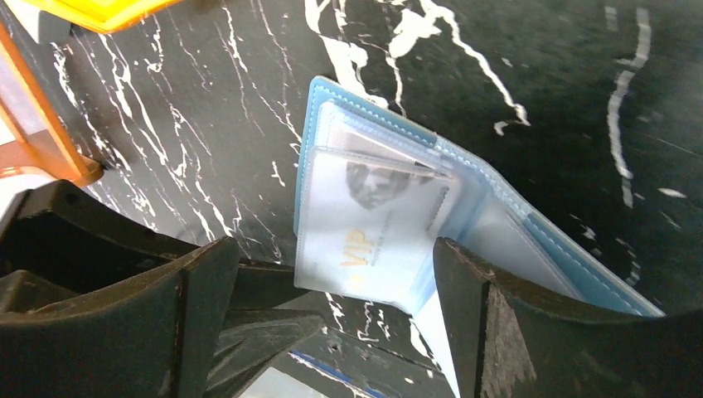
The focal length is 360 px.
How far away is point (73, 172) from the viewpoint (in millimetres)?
371

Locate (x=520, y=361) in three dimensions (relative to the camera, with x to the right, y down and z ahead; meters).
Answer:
(0.035, 0.033, 0.075)

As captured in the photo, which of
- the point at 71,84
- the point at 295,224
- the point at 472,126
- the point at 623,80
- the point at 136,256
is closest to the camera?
the point at 623,80

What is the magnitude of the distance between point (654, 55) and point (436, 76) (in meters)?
0.057

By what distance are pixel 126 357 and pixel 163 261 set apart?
91 millimetres

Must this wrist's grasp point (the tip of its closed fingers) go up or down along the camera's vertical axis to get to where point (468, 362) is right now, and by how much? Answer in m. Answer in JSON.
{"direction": "down", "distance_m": 0.030}

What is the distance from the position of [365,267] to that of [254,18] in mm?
119

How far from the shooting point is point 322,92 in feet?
0.496

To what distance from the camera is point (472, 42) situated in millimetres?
109

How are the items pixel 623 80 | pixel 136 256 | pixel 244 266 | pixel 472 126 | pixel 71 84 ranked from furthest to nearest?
pixel 71 84 → pixel 244 266 → pixel 136 256 → pixel 472 126 → pixel 623 80

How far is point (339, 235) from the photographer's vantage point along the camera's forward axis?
0.496 feet

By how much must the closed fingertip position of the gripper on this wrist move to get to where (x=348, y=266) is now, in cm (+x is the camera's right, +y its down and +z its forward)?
(0.6, 1.1, 1.4)

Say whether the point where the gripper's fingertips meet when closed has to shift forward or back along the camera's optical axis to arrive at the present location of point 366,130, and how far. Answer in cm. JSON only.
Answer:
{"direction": "back", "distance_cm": 2.3}

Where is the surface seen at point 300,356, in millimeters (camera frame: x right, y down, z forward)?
(-50, 148, 344)

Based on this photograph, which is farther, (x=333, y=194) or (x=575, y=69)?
(x=333, y=194)

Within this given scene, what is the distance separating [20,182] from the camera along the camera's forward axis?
1.313 ft

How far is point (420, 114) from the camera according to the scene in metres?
0.133

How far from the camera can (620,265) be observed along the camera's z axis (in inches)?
4.69

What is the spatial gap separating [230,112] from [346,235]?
0.104 m

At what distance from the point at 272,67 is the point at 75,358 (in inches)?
5.35

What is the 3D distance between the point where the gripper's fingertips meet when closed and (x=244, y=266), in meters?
0.052

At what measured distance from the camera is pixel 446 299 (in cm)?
13.0

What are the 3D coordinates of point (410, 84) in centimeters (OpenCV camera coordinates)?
(2.1, -4.2, 12.8)

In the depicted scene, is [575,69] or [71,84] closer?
[575,69]

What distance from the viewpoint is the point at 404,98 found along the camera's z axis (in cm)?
13.3

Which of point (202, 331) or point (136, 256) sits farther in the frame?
point (136, 256)
